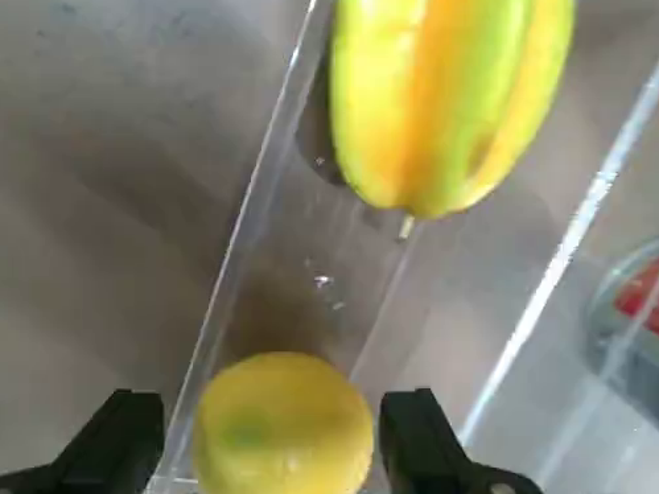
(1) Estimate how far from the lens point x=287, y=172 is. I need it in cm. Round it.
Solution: It's about 19 centimeters away.
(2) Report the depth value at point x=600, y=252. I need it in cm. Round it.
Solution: Its depth is about 25 centimeters.
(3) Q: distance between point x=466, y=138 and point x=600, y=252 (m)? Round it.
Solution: 0.15 meters or so.
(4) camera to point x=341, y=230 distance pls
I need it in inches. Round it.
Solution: 8 inches from the camera.
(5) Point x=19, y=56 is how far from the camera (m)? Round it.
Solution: About 0.15 meters from the camera.
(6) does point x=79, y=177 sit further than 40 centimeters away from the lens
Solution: No
